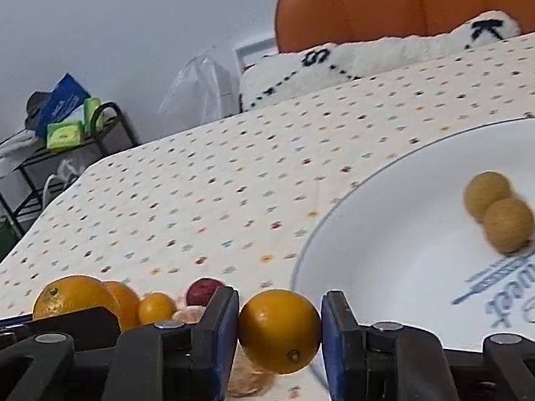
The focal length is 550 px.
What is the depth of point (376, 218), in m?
0.29
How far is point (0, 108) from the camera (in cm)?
210.8
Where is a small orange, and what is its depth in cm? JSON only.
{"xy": [277, 322], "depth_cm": 12.7}
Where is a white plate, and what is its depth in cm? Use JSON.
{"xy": [404, 247], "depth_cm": 28.3}
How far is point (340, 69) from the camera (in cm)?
80.5
